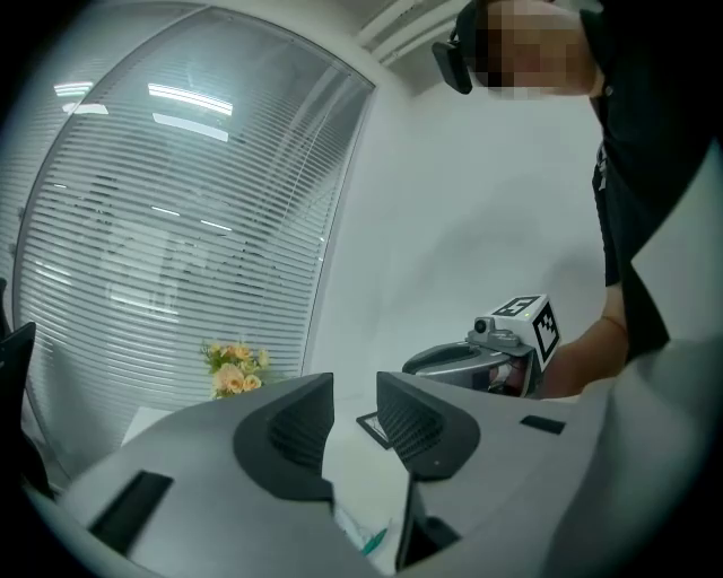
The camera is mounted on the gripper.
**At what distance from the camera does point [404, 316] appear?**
It's 635 mm away.

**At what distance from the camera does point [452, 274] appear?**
It's 526 mm away.

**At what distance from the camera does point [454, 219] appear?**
It's 543 mm away.

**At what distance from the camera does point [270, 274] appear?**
It's 474 mm away.

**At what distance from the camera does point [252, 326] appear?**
It's 447 mm away.

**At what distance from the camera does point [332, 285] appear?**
It's 588 mm away.

